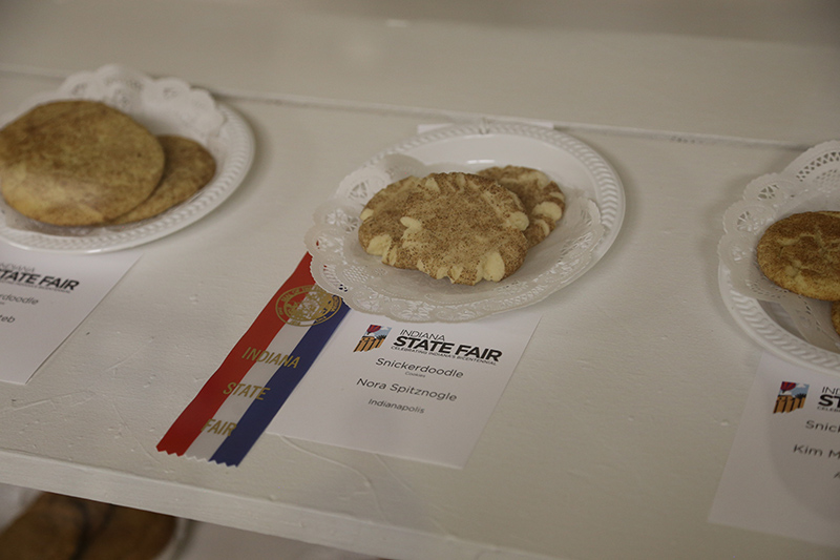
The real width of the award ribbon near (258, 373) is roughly 4.1 cm.
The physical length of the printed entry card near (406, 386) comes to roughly 14.3 cm.
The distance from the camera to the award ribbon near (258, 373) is 57.2 cm.
